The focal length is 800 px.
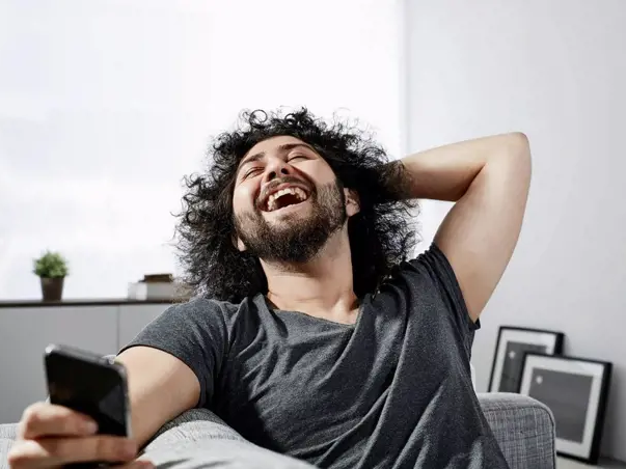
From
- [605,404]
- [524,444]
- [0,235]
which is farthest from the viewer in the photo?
[0,235]

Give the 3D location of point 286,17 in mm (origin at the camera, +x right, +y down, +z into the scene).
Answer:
(-178, -1434, 5283)

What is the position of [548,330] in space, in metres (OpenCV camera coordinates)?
(1.22, 0.50, 4.18)

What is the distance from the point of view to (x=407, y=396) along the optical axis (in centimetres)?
145

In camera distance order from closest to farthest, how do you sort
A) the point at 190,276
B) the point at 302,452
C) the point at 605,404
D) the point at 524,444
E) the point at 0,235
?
the point at 302,452 < the point at 524,444 < the point at 190,276 < the point at 605,404 < the point at 0,235

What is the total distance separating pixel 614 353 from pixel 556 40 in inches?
63.6

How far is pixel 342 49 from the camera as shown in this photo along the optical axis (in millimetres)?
5433

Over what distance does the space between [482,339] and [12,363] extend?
2590 millimetres

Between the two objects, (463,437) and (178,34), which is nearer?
(463,437)

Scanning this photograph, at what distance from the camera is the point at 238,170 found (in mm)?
2017

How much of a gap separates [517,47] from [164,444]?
381 centimetres

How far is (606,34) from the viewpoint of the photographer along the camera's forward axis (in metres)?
3.86

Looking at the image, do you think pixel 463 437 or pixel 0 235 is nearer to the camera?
pixel 463 437

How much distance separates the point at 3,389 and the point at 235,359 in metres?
2.81

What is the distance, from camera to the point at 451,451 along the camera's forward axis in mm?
1416

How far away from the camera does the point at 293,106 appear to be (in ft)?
17.1

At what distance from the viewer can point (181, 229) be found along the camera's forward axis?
2224 millimetres

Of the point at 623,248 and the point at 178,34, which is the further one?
the point at 178,34

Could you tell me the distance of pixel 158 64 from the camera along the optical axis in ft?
16.1

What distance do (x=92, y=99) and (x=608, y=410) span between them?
3.28m

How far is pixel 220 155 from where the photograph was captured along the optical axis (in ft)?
7.13

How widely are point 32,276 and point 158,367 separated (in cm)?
346

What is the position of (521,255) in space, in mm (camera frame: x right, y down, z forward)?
(1135, 116, 4375)
